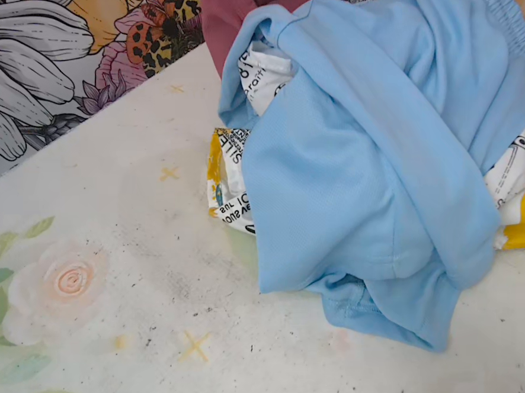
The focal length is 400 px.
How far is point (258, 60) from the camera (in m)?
0.320
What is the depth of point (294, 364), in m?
0.307
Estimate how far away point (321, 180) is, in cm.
28.5
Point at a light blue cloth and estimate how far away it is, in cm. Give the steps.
Location: (411, 96)
Endpoints: (359, 5), (439, 350)
Span in the image = √((439 − 359)² + (350 − 5)²) = 354 px
Actual span ≈ 25.7 cm
Distance = focal length × actual span / span in the image = 400 × 25.7 / 354 = 29.0 cm
